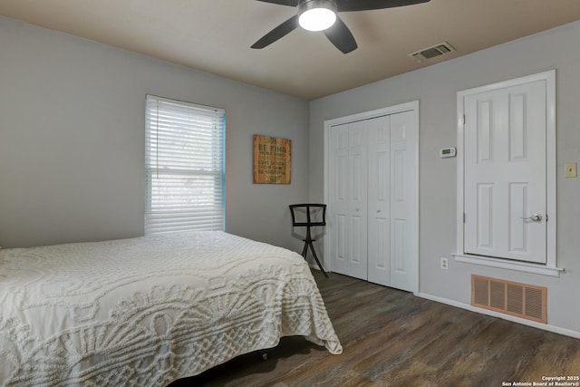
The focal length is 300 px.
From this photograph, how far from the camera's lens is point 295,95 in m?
4.19

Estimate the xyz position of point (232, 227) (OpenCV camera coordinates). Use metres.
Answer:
(-0.69, 0.40, 3.57)

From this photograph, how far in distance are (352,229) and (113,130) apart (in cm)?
296

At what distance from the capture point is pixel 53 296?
1343 millimetres

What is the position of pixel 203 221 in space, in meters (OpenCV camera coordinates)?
(-0.97, 0.32, 3.34)

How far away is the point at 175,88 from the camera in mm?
3119

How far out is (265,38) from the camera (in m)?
2.11

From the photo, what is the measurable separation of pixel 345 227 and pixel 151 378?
2.99 metres

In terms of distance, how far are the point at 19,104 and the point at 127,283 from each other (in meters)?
1.92

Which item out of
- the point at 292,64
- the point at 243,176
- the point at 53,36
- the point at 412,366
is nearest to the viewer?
the point at 412,366

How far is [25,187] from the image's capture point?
236cm

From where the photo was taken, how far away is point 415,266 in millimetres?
3305

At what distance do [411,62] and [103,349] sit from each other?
3.42 metres

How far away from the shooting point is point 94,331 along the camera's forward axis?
134cm

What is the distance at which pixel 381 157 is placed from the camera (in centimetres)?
362

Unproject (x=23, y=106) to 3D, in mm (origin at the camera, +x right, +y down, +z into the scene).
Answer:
(-2114, -689, 2355)

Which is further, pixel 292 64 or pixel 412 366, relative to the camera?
pixel 292 64

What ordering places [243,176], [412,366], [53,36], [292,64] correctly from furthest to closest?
[243,176]
[292,64]
[53,36]
[412,366]

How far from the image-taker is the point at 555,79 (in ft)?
7.92

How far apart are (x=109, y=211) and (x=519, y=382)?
132 inches

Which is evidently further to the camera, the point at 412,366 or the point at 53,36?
the point at 53,36

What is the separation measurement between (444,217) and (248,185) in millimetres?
2244

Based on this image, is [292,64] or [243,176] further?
[243,176]
